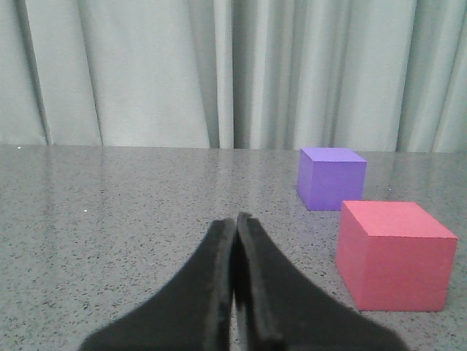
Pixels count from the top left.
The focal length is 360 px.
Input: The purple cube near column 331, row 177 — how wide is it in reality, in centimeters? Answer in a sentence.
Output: The real-world width of the purple cube near column 331, row 177 is close to 8.1 cm.
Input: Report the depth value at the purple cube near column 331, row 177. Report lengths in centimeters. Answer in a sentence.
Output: The distance between the lens and the purple cube near column 331, row 177 is 40.1 cm.
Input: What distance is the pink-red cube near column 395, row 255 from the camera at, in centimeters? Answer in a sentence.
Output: The depth of the pink-red cube near column 395, row 255 is 24.1 cm.
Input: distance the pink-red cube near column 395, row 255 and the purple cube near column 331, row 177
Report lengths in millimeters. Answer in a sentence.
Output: Going straight from the pink-red cube near column 395, row 255 to the purple cube near column 331, row 177 covers 166 mm.
